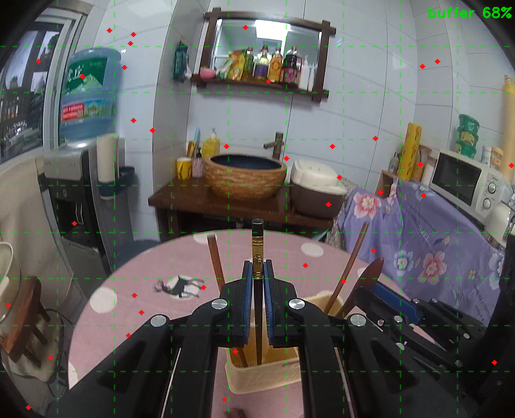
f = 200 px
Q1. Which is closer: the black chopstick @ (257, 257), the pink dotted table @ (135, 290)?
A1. The black chopstick.

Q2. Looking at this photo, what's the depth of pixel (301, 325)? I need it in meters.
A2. Around 0.068 m.

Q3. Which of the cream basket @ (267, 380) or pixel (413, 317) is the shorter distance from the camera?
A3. Pixel (413, 317).

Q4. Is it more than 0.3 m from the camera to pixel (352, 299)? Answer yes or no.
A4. No.

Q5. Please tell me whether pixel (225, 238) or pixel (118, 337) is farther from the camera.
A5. Pixel (225, 238).

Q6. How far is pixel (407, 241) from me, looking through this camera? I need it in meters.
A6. Around 0.794 m.

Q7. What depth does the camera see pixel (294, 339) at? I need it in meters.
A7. Around 0.064 m.

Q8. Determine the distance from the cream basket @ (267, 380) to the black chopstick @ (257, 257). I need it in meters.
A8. Around 0.178 m.

